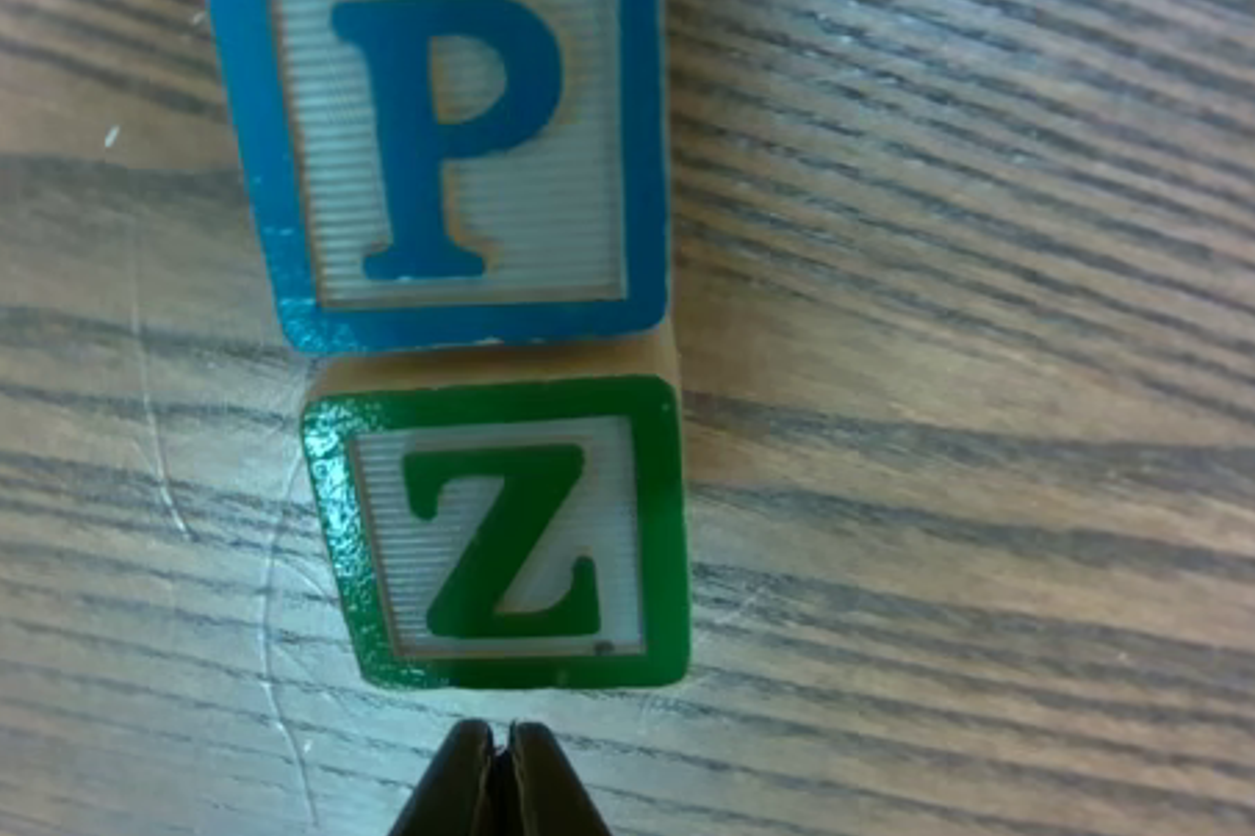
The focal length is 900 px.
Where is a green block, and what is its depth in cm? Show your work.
Pixel: (494, 485)
Opposite edges: (328, 548), (682, 527)
Size in the image = sqrt((682 - 328)^2 + (548 - 527)^2) = 355 px
Actual size: about 3.3 cm
Distance from the camera = focal length * actual size / size in the image = 900 * 3.3 / 355 = 8.4 cm
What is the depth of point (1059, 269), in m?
0.089
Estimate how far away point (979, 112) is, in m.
0.083
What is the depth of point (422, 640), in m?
0.088
